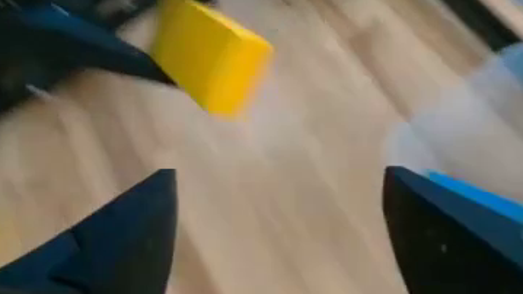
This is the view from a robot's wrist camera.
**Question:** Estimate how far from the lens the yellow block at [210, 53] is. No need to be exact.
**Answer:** 7 inches

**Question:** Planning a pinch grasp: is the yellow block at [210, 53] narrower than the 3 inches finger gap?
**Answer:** yep

